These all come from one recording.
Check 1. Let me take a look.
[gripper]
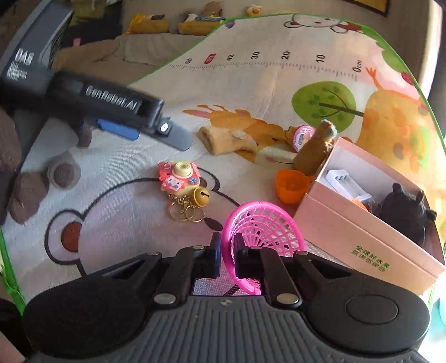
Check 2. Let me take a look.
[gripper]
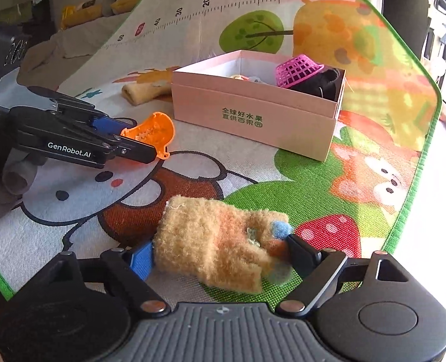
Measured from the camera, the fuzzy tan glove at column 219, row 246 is 123 mm away.
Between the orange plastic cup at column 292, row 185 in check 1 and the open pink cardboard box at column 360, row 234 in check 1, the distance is 111 mm.
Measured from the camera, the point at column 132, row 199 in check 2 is 196 mm away.
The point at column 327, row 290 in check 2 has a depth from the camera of 63 mm.
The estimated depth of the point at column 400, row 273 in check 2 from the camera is 63 mm.
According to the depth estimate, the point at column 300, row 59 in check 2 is 269 mm from the camera.
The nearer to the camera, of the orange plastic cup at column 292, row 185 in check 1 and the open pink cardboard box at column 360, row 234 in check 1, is the open pink cardboard box.
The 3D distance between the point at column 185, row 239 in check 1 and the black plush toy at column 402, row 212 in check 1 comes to 278 mm.
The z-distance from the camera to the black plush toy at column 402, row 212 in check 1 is 207 mm.
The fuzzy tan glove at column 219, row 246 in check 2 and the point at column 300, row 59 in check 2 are 265 mm apart.
